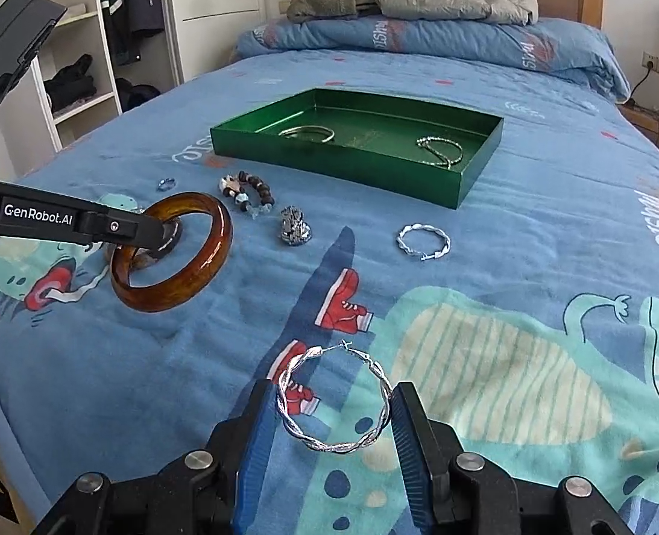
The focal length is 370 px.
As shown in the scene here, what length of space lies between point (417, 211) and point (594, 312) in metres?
0.16

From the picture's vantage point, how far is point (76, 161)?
0.55 m

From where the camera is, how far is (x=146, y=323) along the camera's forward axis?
0.758ft

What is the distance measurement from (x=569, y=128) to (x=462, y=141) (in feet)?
1.00

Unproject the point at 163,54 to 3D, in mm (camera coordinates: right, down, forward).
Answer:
(-772, -1008, 1404)

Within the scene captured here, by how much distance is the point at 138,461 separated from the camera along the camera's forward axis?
0.522 ft

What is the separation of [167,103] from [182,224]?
63.4 centimetres

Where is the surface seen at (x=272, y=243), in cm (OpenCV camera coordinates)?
(-4.3, -1.8, 28.0)

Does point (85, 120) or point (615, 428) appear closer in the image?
point (615, 428)

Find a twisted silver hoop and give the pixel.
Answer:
(333, 445)

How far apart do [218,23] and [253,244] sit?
181.2 cm

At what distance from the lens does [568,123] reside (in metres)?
0.56

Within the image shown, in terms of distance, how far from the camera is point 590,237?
26.5 cm

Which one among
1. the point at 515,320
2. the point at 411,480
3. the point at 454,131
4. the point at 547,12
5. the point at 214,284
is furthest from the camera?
the point at 547,12

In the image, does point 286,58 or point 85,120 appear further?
point 85,120

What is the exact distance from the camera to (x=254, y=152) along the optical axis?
39.5cm

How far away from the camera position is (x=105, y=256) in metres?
0.30

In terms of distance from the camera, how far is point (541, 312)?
20.4 cm
